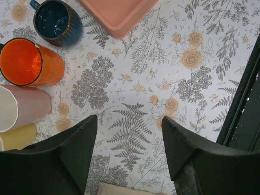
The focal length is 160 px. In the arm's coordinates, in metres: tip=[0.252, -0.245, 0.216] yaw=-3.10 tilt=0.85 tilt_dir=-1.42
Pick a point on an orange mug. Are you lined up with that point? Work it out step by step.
Orange mug: at (29, 63)
Where the gripper would land, going straight down: (140, 105)
Error right in the picture ≈ -0.250 m
Error up in the picture ≈ 0.092 m
Picture right, in the arm's axes = (cos(yaw), sin(yaw)) = (cos(-3.10), sin(-3.10)) = (-0.999, -0.042)
Picture up, in the arm's axes = (-sin(yaw), cos(yaw)) = (0.042, -0.999)
Move = error right × picture right + error up × picture up = -0.250 × (-0.999, -0.042) + 0.092 × (0.042, -0.999) = (0.254, -0.081) m
Target = tip + move = (0.252, -0.245) + (0.254, -0.081) = (0.506, -0.326) m
Distance to move = √(0.254² + (-0.081)²) = 0.267 m
Lined up (within 0.02 m)? 0.267 ≥ 0.02, so no
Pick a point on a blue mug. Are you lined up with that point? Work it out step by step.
Blue mug: at (57, 20)
Where the gripper would land, going straight down: (140, 105)
Error right in the picture ≈ -0.185 m
Error up in the picture ≈ 0.188 m
Picture right, in the arm's axes = (cos(yaw), sin(yaw)) = (cos(-3.10), sin(-3.10)) = (-0.999, -0.042)
Picture up, in the arm's axes = (-sin(yaw), cos(yaw)) = (0.042, -0.999)
Move = error right × picture right + error up × picture up = -0.185 × (-0.999, -0.042) + 0.188 × (0.042, -0.999) = (0.193, -0.180) m
Target = tip + move = (0.252, -0.245) + (0.193, -0.180) = (0.445, -0.425) m
Distance to move = √(0.193² + (-0.180)²) = 0.264 m
Lined up (within 0.02 m)? 0.264 ≥ 0.02, so no
